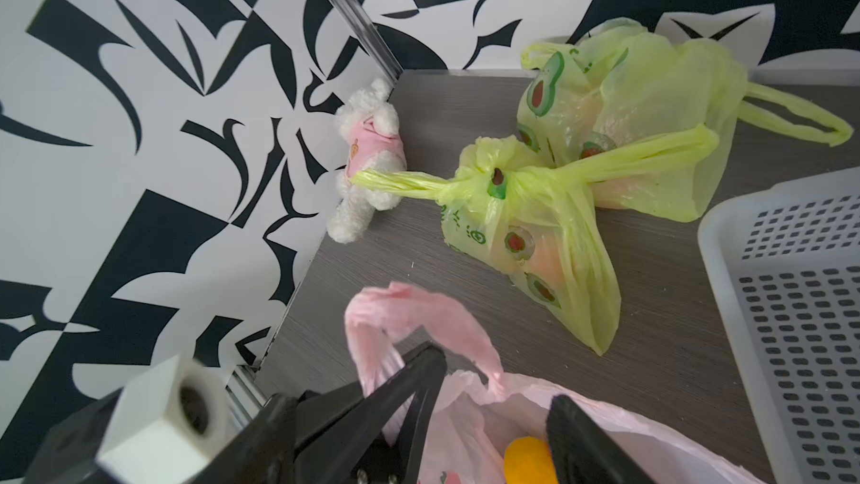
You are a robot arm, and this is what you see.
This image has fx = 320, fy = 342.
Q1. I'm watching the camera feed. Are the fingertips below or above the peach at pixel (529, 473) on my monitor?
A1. Above.

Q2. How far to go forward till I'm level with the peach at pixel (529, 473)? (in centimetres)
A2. 11.9cm.

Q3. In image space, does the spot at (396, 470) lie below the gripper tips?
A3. Yes.

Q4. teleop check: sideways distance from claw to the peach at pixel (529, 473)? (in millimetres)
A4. Right by 96mm.

